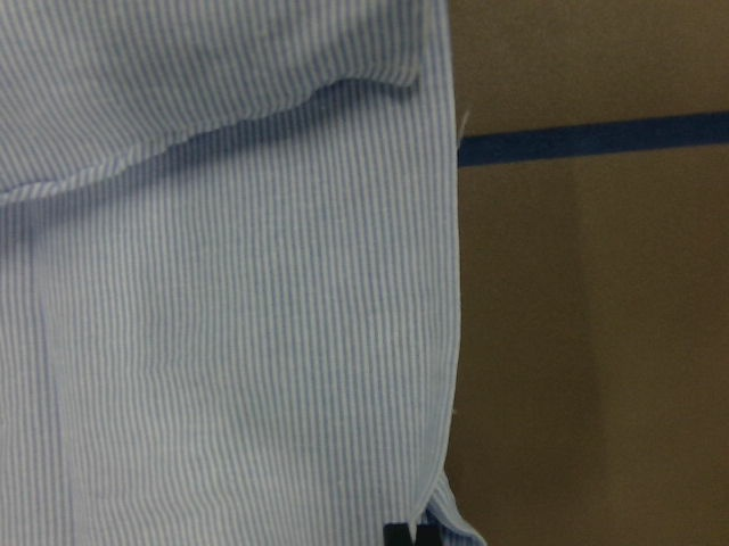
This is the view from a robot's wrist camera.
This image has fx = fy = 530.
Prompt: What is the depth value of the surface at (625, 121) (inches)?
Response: 6.6 inches from the camera.

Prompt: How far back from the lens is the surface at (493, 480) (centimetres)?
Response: Close to 18.7 centimetres.

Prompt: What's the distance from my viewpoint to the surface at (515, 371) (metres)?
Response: It's about 0.182 metres away.

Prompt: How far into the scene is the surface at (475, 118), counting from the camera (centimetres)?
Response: The depth is 17.5 centimetres.

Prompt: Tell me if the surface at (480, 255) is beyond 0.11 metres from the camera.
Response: yes

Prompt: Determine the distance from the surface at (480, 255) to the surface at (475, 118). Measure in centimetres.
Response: 4.6 centimetres

